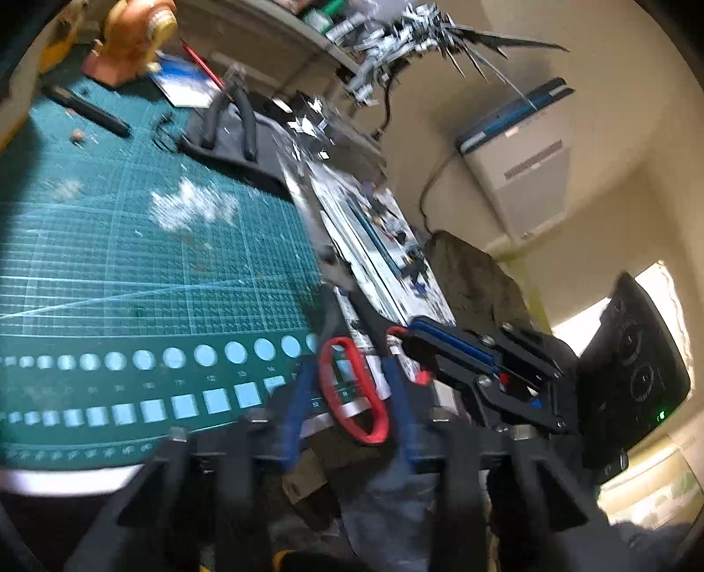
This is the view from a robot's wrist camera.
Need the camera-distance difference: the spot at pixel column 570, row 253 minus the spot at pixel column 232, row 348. About 160 cm
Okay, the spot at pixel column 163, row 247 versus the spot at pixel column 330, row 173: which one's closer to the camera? The spot at pixel column 163, row 247
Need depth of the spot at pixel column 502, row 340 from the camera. About 15 cm
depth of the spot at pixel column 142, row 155 About 14 cm
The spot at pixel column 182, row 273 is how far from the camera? About 13 cm
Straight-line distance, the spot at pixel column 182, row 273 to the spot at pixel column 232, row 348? About 5 cm
